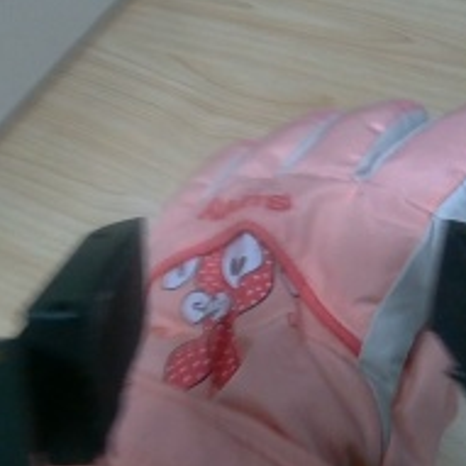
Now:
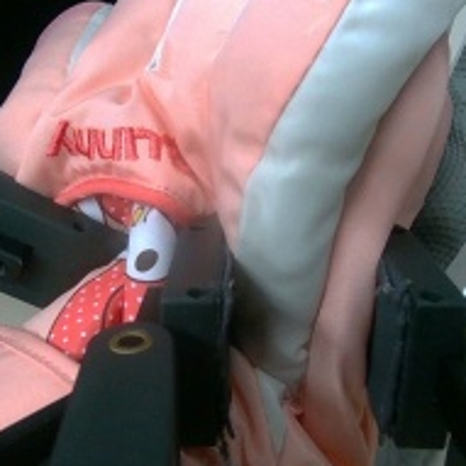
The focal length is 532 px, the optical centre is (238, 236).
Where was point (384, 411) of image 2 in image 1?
on the gripper
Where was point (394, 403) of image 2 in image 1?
on the gripper
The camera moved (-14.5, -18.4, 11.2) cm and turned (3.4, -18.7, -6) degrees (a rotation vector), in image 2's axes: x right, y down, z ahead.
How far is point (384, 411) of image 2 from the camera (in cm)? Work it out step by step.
In image 1: it moves with the camera, so can't triangulate
Depth ≈ 8.2 cm
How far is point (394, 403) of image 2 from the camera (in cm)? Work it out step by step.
In image 1: it moves with the camera, so can't triangulate
Depth ≈ 8.0 cm
